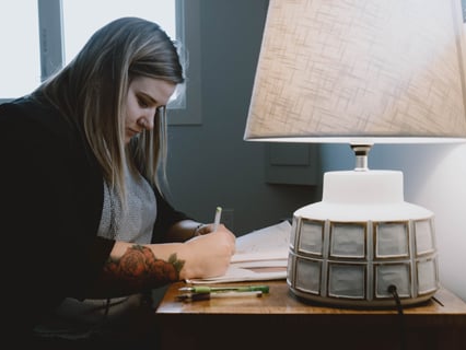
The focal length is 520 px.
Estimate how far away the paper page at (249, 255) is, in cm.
96.8
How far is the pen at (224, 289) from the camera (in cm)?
73.8
